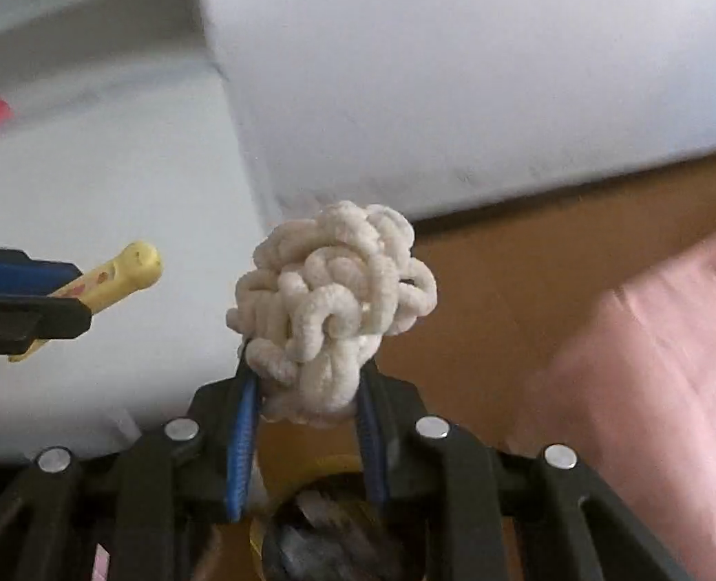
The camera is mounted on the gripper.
(1) What distance is the spot at [259, 82] from the camera at? [millimetres] A rough figure will do. Just the number.
Solution: 671
(2) Please determine how far apart the spot at [74, 376] and the spot at [111, 172] are. [millimetres] A rough figure will do. Just the number.
Solution: 177
(3) Estimate depth: the spot at [434, 55]. [millimetres] A rough figure will do. Just the number.
Solution: 731
(4) Tell me which of the spot at [562, 264] and the spot at [345, 522] is more distant from the lens.
Solution: spot at [562, 264]
(5) At what distance from the camera does the spot at [147, 469] appear? [millimetres] A rough figure will do. Just the number.
Solution: 69
(6) Camera-to-spot at [111, 172] range? [millimetres] A rough figure will do. Just the number.
Solution: 279
(7) So how far away from us is the spot at [74, 376] in this picture? [millimetres] A rough figure will do. Just the number.
Solution: 178
